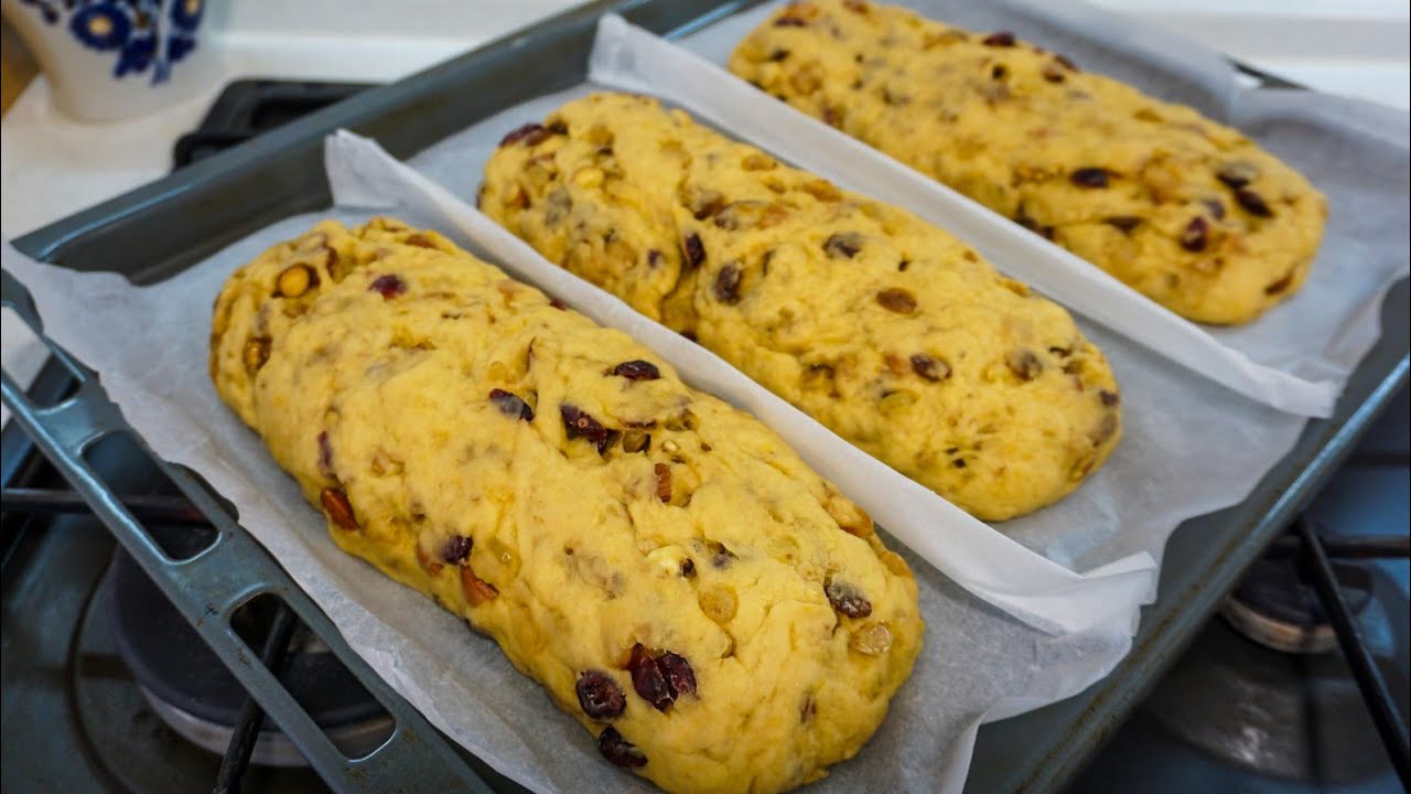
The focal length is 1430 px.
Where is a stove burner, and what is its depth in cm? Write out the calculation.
Position in the image: (215, 687)
Opposite edges: (96, 599), (384, 740)
Span in pixels = sqrt((384 - 96)^2 + (740 - 599)^2) = 321 px
Physical span: about 10.7 cm
Distance from the camera = focal length * physical span / span in pixels = 1430 * 10.7 / 321 = 47.7 cm
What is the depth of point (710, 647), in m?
0.413
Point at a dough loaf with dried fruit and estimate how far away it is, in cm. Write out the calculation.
Position in the image: (819, 298)
Opposite edges: (514, 135), (1107, 451)
Span in pixels = sqrt((1107 - 514)^2 + (451 - 135)^2) = 672 px
Physical span: about 24.4 cm
Distance from the camera = focal length * physical span / span in pixels = 1430 * 24.4 / 672 = 51.9 cm
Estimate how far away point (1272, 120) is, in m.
0.654
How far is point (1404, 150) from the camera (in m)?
0.619
